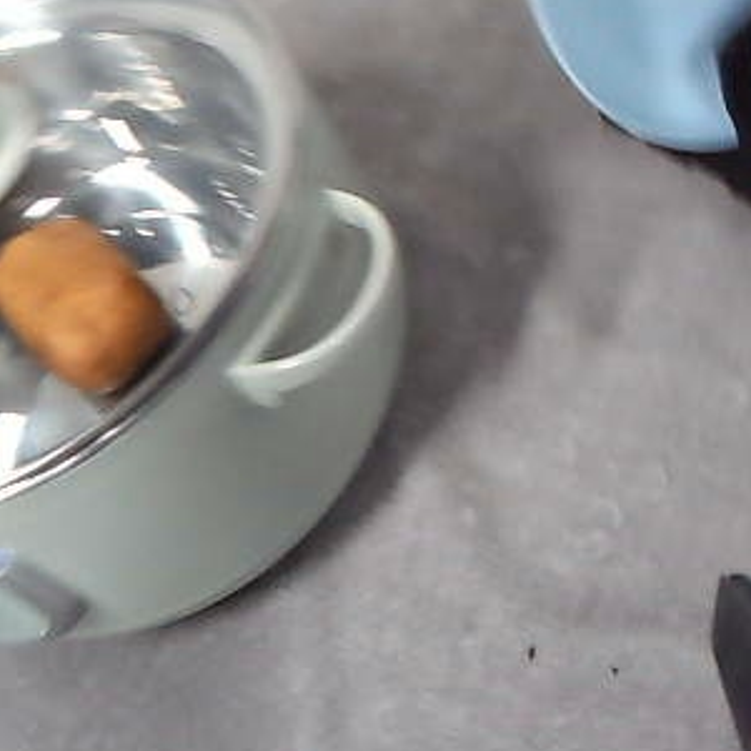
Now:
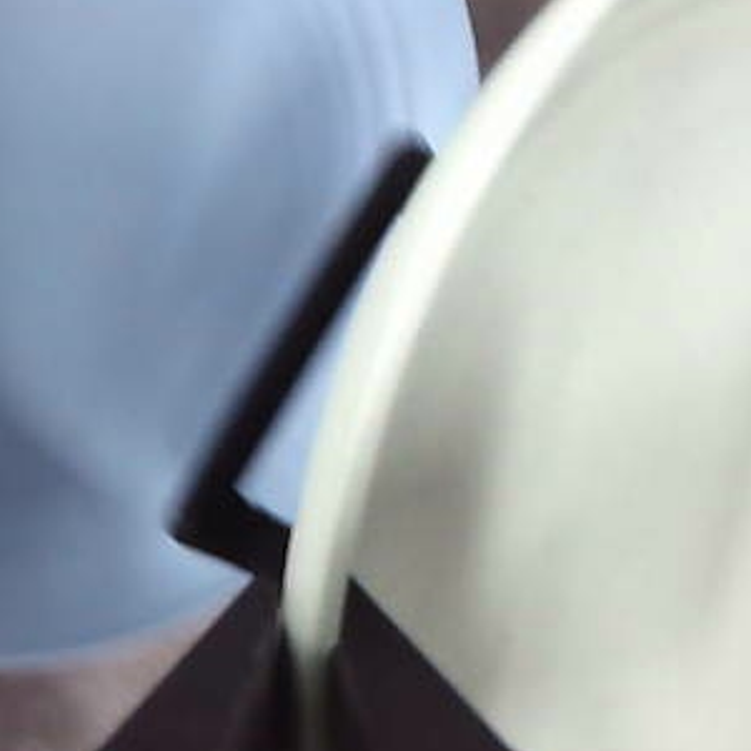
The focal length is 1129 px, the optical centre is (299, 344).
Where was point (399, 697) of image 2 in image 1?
on the gripper
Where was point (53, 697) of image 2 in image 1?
[532, 223]
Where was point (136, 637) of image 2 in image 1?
[652, 134]
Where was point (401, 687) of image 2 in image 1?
on the gripper
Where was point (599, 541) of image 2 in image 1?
out of view
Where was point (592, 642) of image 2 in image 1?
out of view
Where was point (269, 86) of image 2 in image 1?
out of view
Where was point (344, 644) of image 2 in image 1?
on the gripper
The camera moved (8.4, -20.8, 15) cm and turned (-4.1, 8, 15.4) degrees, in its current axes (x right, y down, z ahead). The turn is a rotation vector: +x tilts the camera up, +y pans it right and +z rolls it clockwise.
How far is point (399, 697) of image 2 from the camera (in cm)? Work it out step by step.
Match in image 1: it moves with the camera, so can't triangulate
Depth ≈ 8.8 cm
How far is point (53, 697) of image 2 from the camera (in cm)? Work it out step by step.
Match in image 1: (532, 223)
Lens distortion: small
With the camera's turn undone = (532, 223) rotated by (4.1, -8, -15.4) degrees = (324, 107)
Parallax in y = 107 - 697 = -590 px
Pixels from centre = 107 - 344 = -237 px
Depth = (focal length * move down - pixels from centre * move ahead) / parallax = (1129 * (-20.8) - (-237) * 15) / (-590) = (-23483.2 - (-3555)) / (-590) = -19928.2 / (-590) = 33.8 cm
